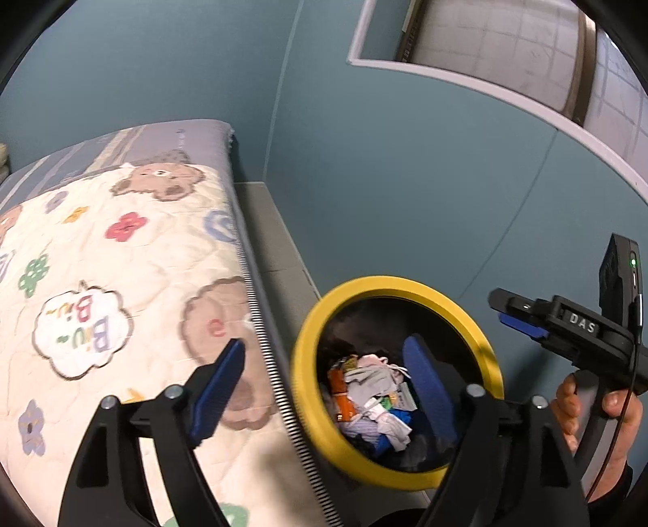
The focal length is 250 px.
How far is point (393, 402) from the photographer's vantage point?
38.2 centimetres

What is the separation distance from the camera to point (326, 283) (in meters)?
0.945

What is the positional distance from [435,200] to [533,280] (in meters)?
0.251

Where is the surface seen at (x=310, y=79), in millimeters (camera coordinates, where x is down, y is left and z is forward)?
(-855, 59, 839)

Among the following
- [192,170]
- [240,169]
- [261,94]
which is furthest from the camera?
[240,169]

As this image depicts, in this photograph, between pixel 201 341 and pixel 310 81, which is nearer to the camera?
pixel 201 341

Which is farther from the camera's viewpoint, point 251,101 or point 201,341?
point 251,101

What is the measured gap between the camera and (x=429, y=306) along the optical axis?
337mm

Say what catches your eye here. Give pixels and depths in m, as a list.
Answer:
- yellow-rimmed bin (320, 430): 0.179 m

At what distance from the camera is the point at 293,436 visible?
19.5 centimetres

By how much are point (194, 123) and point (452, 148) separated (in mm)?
1250

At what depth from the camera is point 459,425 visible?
6.2 cm

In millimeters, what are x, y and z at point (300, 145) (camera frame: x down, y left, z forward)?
(-587, 105, 1014)

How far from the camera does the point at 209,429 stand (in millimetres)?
66

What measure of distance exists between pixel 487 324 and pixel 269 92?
1.579 meters

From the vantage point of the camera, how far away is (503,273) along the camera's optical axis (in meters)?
0.338

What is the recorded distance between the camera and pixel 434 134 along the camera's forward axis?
41.2 cm

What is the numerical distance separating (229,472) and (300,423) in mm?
87
